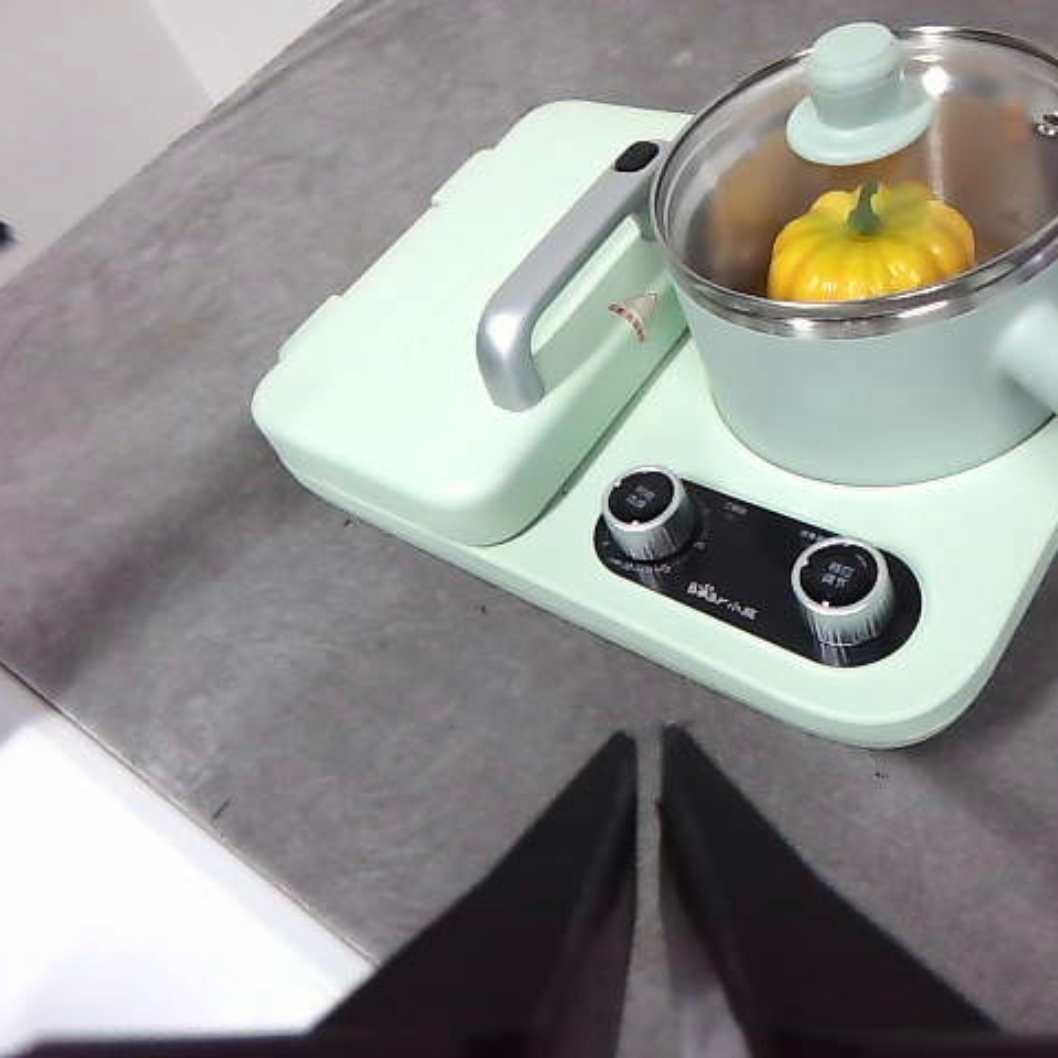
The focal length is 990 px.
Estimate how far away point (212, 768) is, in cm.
45.8
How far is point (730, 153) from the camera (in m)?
0.40
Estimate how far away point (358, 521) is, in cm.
52.8
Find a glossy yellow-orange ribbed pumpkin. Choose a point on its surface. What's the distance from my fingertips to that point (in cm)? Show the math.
Where the fingertips would meet: at (651, 765), depth: about 12.3 cm
Glossy yellow-orange ribbed pumpkin: at (869, 247), depth: about 38.4 cm
Ahead = object depth - fingertip depth = 38.4 - 12.3 = 26.1 cm
Right of the fingertips: about 8.6 cm
Down from the fingertips: about -13.7 cm
Distance = sqrt(ahead^2 + right^2 + down^2) = sqrt(26.1^2 + 8.6^2 + (-13.7)^2) = 30.7 cm
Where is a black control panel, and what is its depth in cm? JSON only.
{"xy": [741, 578], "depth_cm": 36.7}
